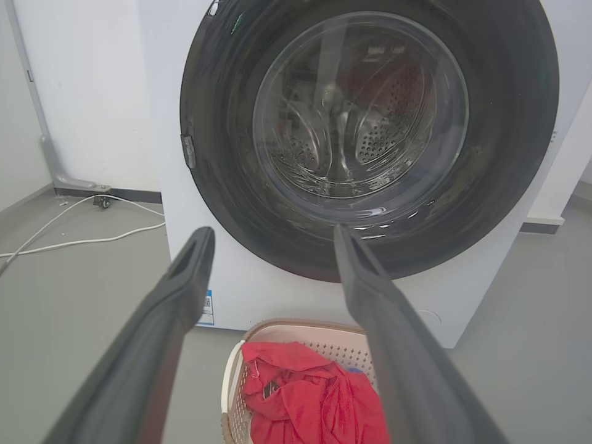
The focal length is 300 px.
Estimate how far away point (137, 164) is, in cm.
111.0
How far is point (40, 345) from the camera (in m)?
0.64
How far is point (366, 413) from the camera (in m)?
0.45
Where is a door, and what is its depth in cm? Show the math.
Pixel: (512, 123)
Edge pixels: (181, 141), (549, 141)
Apparent size = 549 - 181 = 368 px
Actual size ≈ 48.4 cm
Distance = focal length * actual size / apparent size = 300 * 48.4 / 368 = 39.5 cm
